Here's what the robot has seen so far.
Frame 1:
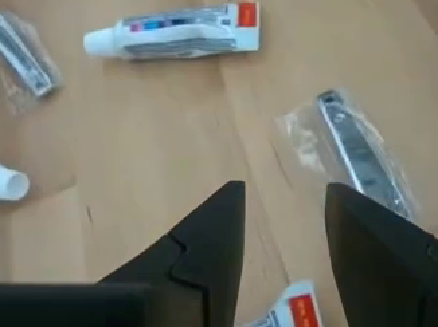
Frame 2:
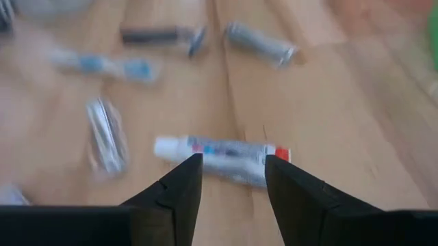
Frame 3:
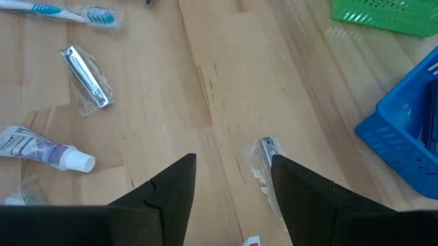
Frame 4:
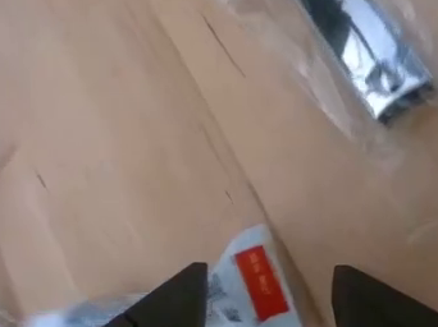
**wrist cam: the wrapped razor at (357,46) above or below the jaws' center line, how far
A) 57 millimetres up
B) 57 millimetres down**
A)

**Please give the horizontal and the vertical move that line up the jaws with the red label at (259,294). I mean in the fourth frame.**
5 millimetres left / 11 millimetres down

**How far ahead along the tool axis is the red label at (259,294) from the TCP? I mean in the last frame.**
10 millimetres

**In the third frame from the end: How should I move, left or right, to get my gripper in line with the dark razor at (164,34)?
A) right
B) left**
B)

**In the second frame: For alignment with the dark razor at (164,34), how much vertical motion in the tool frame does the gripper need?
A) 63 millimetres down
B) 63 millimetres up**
B)

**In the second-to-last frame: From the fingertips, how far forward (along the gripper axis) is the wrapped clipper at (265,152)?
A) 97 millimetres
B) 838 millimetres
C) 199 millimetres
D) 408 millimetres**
A)

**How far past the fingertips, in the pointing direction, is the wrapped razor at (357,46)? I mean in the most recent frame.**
8 millimetres

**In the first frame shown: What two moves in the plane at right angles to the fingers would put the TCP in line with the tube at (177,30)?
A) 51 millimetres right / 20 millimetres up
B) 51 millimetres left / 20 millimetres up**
B)

